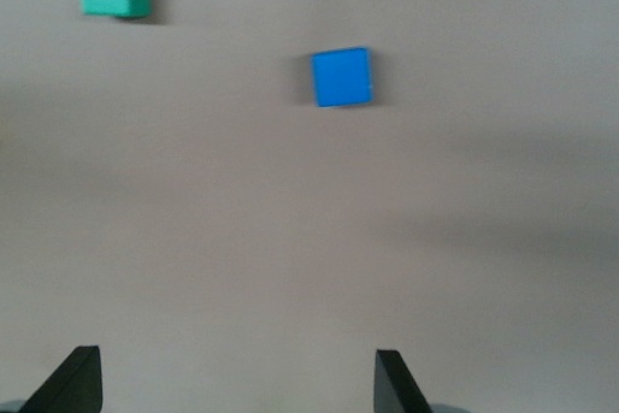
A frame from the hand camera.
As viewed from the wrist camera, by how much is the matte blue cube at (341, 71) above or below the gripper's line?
up 13.8 cm
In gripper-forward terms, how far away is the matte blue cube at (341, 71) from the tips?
28.2 cm
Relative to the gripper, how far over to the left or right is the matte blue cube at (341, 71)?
right 7.6 cm
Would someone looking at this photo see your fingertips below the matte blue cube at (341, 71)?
yes
